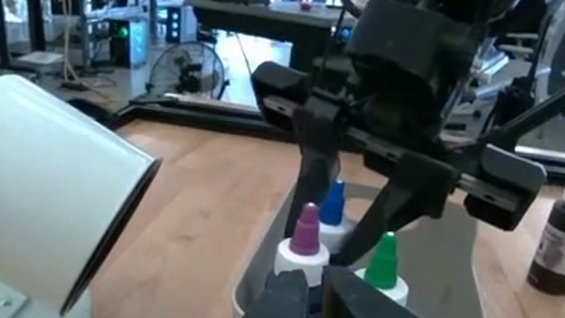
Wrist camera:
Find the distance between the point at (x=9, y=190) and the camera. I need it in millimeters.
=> 233mm
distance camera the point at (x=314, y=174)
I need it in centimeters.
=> 29.5cm
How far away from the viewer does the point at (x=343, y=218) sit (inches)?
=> 11.4in
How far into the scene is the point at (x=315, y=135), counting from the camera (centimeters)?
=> 29.8cm
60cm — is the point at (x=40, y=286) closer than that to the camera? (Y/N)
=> Y
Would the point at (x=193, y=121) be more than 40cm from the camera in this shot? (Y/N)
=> Y
